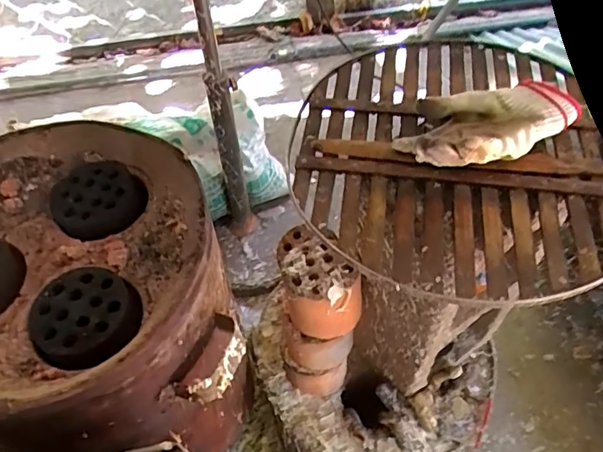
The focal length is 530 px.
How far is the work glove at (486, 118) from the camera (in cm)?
56.6
